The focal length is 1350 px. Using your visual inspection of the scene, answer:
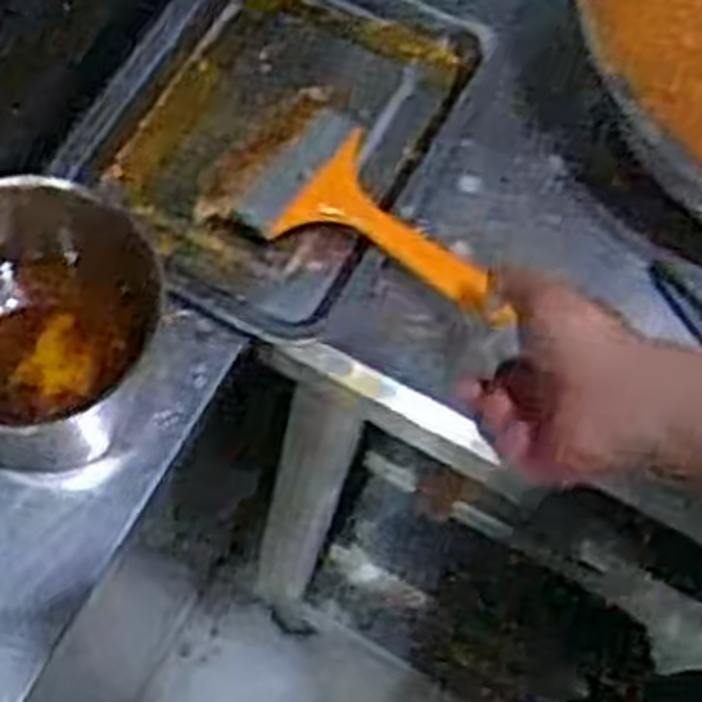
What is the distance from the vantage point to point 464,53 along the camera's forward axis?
2.856ft

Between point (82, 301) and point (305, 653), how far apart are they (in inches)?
30.86

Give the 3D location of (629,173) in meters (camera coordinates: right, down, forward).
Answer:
(0.171, -0.111, 0.862)

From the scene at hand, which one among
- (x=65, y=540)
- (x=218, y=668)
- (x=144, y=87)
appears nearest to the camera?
(x=65, y=540)

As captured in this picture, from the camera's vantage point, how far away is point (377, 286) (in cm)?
79.9

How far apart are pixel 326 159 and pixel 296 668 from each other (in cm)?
79.8

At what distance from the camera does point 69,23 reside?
0.817 m

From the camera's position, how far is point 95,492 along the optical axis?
72.3cm

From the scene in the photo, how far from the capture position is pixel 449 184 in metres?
0.844

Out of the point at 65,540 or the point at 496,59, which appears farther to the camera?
the point at 496,59

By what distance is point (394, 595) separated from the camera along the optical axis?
1.324 m

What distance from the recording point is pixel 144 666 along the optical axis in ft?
4.669

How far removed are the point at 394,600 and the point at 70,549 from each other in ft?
2.152

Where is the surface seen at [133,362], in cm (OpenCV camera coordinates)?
(-12.1, 0.7, 74.7)

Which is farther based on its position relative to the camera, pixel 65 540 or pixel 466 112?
pixel 466 112

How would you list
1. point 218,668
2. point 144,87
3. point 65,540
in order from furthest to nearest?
point 218,668 → point 144,87 → point 65,540

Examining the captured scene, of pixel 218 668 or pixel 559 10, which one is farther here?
pixel 218 668

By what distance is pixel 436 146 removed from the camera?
83.9cm

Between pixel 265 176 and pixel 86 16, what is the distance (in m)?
0.168

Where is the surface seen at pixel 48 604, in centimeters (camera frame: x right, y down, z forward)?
(-15.7, 13.2, 69.8)

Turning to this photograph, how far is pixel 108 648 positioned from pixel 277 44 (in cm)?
78.8

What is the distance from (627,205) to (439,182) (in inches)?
4.57

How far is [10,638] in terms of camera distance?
0.688m
